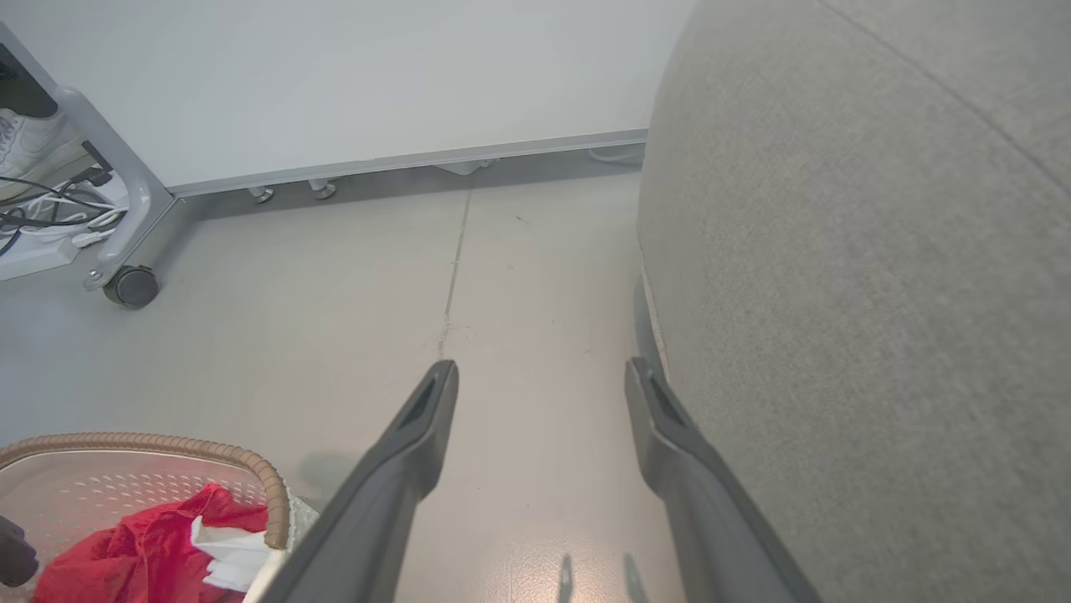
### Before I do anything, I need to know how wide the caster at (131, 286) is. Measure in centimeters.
About 6.0 cm

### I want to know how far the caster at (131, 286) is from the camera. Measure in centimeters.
About 53.8 cm

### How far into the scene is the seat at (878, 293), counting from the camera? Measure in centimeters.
About 10.0 cm

